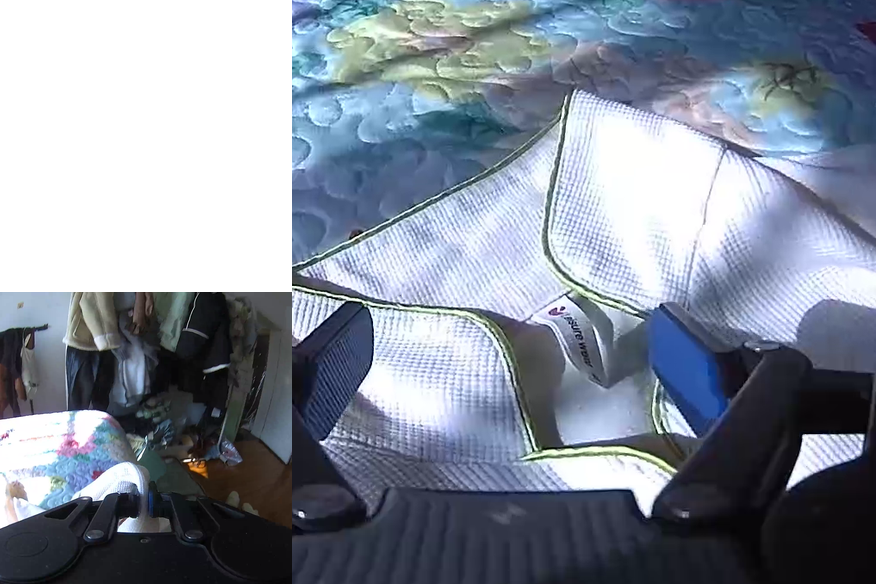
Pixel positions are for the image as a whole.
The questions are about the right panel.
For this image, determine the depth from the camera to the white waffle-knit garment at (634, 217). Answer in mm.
258 mm

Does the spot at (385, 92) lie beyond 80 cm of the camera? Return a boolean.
false

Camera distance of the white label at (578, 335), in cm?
23.2 cm

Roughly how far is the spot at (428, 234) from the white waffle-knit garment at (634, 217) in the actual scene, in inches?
3.5 in

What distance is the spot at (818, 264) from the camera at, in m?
0.241 m

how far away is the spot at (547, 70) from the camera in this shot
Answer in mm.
355 mm

